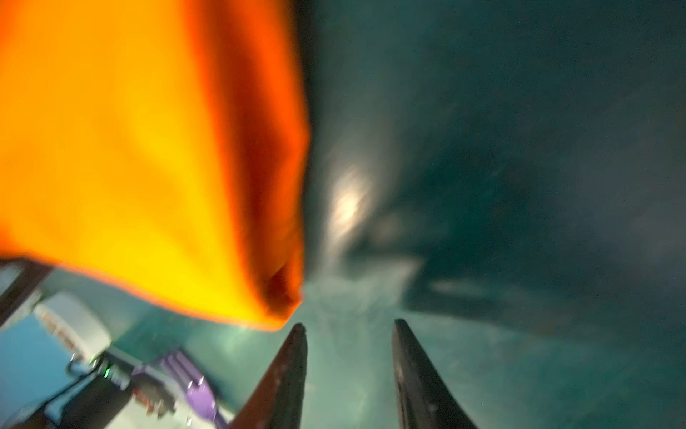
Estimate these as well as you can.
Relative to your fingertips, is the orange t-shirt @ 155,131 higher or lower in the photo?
Higher

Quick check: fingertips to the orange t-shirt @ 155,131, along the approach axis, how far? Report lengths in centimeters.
1.5 cm

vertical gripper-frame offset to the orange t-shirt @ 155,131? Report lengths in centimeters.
7.3 cm up

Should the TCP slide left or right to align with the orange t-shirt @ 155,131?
Left

